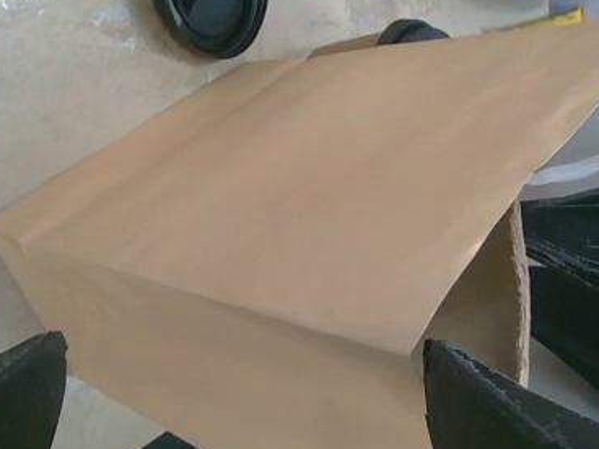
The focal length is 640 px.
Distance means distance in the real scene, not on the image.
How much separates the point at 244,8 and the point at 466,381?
358 millimetres

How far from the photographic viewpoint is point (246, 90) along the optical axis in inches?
14.62

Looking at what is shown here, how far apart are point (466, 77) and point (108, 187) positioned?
173 millimetres

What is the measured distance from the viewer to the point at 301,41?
19.09 inches

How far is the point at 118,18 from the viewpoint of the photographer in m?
0.37

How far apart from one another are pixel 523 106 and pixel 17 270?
250 millimetres

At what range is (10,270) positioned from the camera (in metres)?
0.33

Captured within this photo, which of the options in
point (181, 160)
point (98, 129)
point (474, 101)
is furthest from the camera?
point (98, 129)

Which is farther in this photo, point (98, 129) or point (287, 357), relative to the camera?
point (98, 129)

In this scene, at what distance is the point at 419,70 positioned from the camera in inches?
11.29

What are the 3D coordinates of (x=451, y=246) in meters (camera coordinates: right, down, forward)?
(0.040, 0.006, 0.169)

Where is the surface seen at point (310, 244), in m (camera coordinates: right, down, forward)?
(0.003, 0.006, 0.197)

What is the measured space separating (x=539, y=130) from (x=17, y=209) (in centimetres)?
25.6

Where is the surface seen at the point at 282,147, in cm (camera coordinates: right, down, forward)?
(-0.7, -3.3, 27.0)

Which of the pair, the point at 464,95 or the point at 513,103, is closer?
the point at 513,103

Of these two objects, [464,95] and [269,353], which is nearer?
[269,353]

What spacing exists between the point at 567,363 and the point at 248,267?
136mm

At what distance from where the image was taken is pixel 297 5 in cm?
47.7

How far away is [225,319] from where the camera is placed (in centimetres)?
19.3

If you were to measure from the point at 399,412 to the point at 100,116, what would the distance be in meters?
0.28

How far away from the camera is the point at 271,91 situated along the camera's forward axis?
347 mm

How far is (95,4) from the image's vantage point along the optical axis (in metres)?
0.36

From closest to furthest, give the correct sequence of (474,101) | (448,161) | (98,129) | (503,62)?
(448,161) → (474,101) → (503,62) → (98,129)
